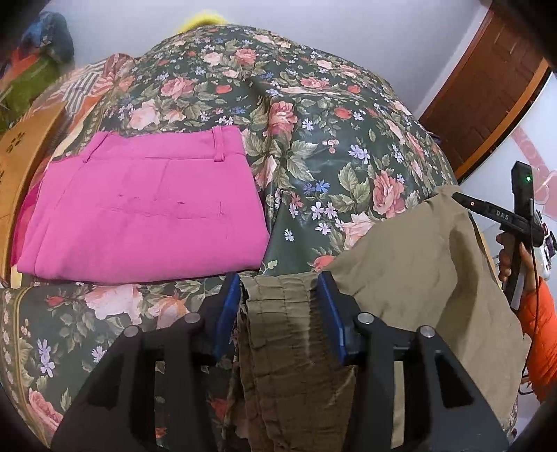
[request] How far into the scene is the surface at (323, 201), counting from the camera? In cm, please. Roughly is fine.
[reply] It's about 20 cm away.
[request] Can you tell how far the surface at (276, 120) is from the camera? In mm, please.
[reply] It's 204 mm away.
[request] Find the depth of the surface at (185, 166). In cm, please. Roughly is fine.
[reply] It's about 18 cm away.
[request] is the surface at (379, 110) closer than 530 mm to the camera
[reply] yes
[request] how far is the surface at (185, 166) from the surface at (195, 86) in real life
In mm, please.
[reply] I get 204 mm.
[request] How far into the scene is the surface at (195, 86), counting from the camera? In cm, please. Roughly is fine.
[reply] I'd estimate 27 cm.
